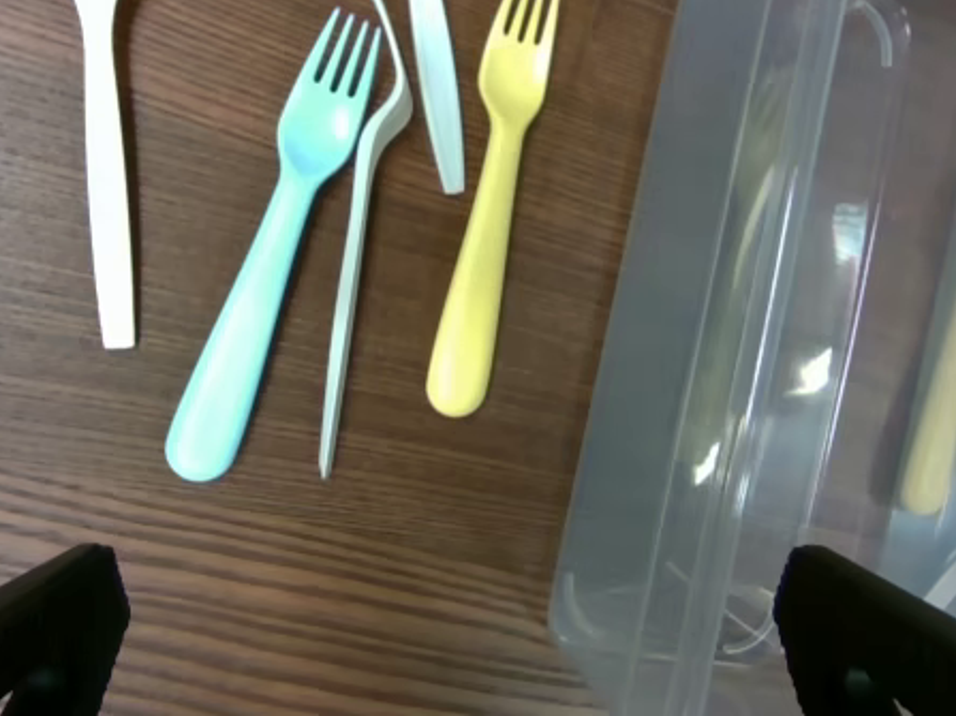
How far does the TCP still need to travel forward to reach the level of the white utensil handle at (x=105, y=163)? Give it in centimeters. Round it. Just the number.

15

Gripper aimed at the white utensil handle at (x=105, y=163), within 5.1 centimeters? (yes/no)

No

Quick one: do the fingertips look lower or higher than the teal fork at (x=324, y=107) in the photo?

Lower

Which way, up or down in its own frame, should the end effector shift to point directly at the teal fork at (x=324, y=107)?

up

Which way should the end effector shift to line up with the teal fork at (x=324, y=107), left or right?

left

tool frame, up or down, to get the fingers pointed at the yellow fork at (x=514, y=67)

up

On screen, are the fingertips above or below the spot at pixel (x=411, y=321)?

Below

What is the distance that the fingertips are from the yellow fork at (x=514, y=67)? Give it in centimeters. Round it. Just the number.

20

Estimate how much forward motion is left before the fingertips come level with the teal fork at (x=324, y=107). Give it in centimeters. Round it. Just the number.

17

